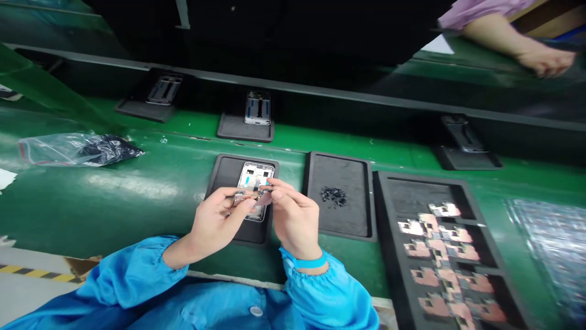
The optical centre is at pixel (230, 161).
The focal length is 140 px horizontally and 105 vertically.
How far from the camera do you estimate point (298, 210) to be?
0.203m

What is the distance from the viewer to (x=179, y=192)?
349 millimetres

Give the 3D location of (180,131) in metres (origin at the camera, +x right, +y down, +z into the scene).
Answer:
(-0.143, -0.115, 0.408)

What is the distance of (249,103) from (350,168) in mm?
373

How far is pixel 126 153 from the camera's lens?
13.86 inches

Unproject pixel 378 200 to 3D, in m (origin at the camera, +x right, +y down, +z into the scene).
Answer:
(0.360, 0.128, 0.348)

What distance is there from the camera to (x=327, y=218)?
328 mm

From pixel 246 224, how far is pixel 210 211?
0.162 meters

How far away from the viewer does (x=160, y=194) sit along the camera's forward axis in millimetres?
346

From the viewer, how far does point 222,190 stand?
8.11 inches

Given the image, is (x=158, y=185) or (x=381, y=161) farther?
(x=381, y=161)

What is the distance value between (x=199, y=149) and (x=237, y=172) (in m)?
0.134

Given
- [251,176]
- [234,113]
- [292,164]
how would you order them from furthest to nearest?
[234,113]
[292,164]
[251,176]

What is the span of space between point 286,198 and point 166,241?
0.755ft

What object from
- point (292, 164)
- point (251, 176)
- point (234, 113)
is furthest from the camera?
point (234, 113)

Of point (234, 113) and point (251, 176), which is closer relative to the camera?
point (251, 176)

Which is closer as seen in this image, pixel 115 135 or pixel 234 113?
pixel 115 135

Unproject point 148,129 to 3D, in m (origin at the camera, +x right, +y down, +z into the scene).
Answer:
(-0.233, -0.122, 0.404)

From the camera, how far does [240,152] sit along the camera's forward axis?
1.259 ft

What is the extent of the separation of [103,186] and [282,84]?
665 millimetres

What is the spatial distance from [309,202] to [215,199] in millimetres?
153

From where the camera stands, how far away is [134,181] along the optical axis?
0.356 meters

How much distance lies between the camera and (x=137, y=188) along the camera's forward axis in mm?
350
